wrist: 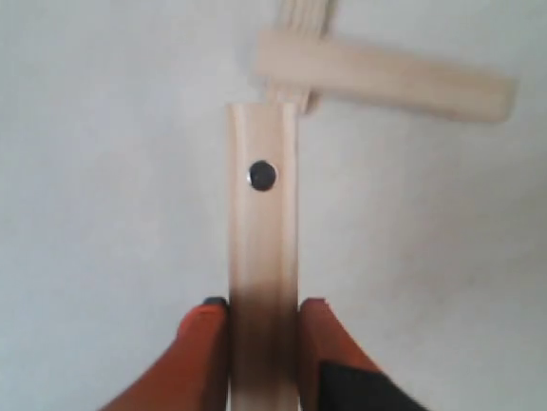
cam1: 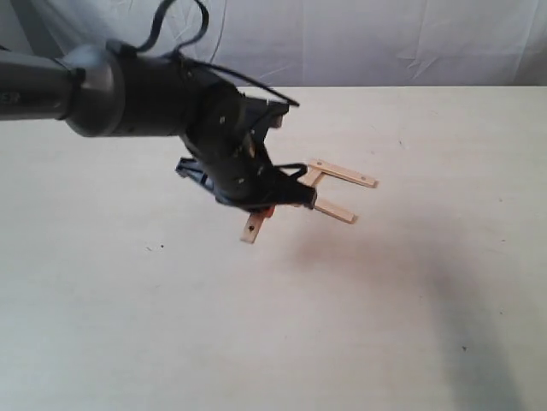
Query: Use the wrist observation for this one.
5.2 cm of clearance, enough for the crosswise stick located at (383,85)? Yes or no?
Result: yes
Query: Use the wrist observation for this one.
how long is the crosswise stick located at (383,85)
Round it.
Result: 10 cm
